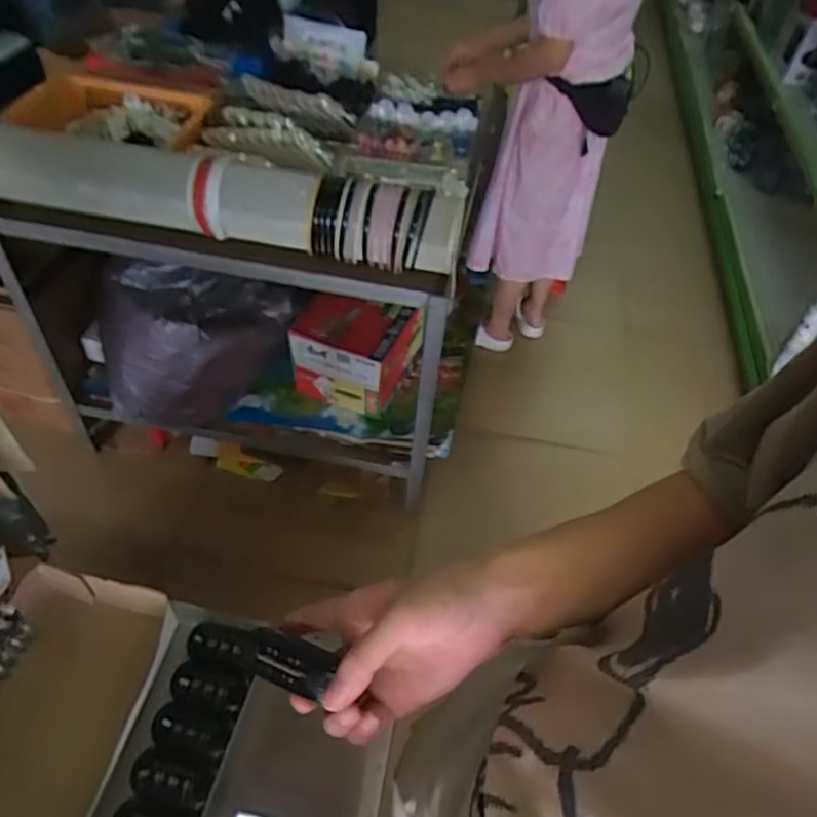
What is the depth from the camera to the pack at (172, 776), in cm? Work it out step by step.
Opposite edges: (132, 767), (208, 796)
True span across the view ≈ 8.0 cm
Span in pixels = √((208 − 132)² + (796 − 767)²) = 81 px
Focal length ≈ 650 px
Depth = focal length × true span ÷ span in pixels = 650 × 8.0 ÷ 81 = 64.2 cm
